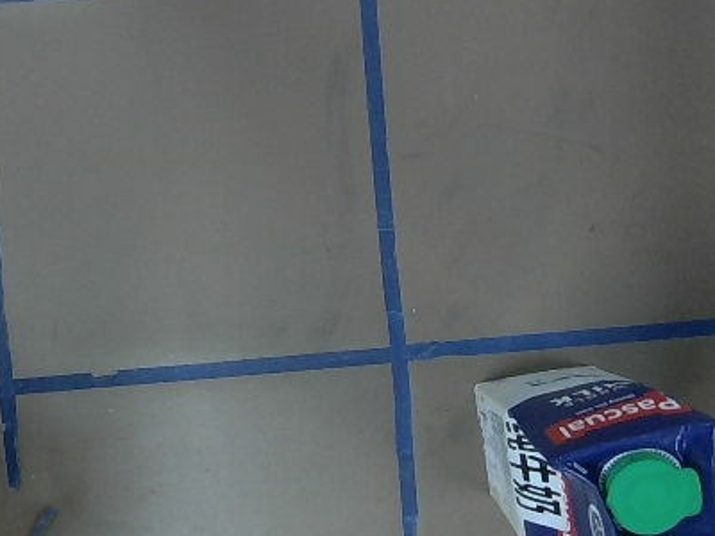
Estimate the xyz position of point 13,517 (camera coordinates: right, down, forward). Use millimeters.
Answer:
(-218, 158, 516)

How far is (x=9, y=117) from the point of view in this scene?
51.7 cm

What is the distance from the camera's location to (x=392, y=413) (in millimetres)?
514

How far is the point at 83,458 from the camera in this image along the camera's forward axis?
51.6 cm

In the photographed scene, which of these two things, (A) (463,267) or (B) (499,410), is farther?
(A) (463,267)

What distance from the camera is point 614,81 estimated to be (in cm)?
51.2

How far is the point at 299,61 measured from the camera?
514mm

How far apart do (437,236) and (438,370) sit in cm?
8.3

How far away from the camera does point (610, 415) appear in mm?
346

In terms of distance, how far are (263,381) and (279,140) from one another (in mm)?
149

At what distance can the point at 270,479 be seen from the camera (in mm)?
514

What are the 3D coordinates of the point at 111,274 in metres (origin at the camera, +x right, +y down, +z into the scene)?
(-0.152, 0.004, 0.516)

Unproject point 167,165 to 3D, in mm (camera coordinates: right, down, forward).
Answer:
(-117, -63, 516)

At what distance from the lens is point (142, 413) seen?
515 millimetres

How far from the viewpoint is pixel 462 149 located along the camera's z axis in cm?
51.3

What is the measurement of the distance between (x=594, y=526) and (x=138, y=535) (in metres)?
0.30

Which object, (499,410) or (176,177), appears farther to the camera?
(176,177)

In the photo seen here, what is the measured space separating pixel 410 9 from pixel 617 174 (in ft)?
0.53

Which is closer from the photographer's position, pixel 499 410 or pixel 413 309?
pixel 499 410

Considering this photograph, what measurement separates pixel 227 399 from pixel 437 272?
0.15 m

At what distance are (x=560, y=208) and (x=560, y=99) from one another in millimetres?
66
